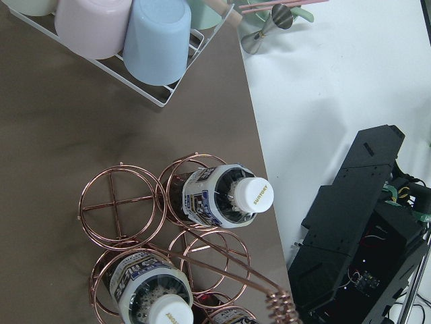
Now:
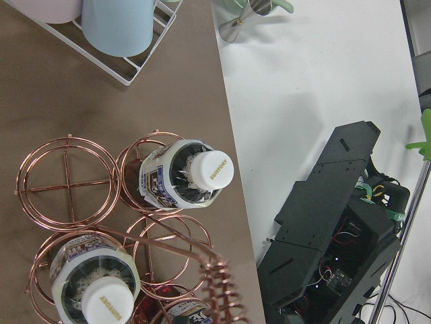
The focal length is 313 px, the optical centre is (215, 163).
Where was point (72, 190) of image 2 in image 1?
[117, 207]
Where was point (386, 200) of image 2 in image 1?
[412, 201]
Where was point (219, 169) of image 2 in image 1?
[261, 195]
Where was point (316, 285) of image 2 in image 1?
[344, 287]
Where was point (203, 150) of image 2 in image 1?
[243, 174]
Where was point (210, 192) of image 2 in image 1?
[251, 213]
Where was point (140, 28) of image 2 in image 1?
[178, 60]
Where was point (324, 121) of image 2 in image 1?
[347, 124]
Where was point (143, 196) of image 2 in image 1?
[187, 215]
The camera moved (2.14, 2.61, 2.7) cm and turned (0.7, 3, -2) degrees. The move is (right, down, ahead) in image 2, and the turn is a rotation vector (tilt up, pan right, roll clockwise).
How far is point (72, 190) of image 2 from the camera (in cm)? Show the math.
In image 1: (117, 207)
Lens distortion: small
With the camera's turn undone = (117, 207) rotated by (-0.7, -3, 2) degrees = (97, 208)
Parallax in x = 97 − 72 = 25 px
Pixels from centre = 97 − 215 = -118 px
Depth = (focal length × move right − pixels from centre × move ahead) ÷ parallax = (313 × 2.14 − (-118) × 2.7) ÷ 25 = (669.82 − (-318.6)) ÷ 25 = 988.42 ÷ 25 = 39.5 cm
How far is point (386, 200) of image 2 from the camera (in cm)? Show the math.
In image 1: (412, 201)
Lens distortion: small
With the camera's turn undone = (412, 201) rotated by (-0.7, -3, 2) degrees = (389, 210)
Parallax in y = 210 − 200 = 10 px
Pixels from centre = 210 − 163 = 47 px
Depth = (focal length × move down − pixels from centre × move ahead) ÷ parallax = (313 × 2.61 − 47 × 2.7) ÷ 10 = (816.93 − 126.9) ÷ 10 = 690.03 ÷ 10 = 69.0 cm
